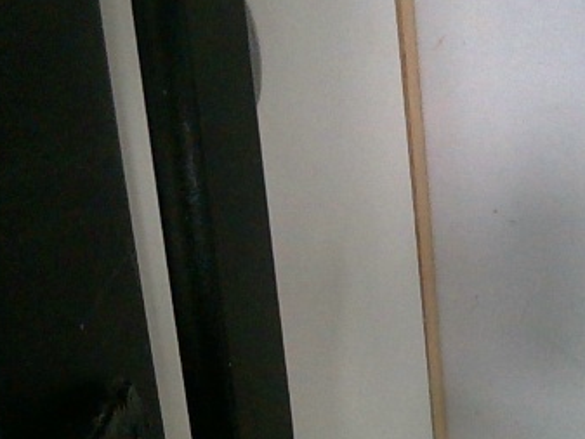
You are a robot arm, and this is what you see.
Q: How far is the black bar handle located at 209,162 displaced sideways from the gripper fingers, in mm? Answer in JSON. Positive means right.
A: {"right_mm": -24}
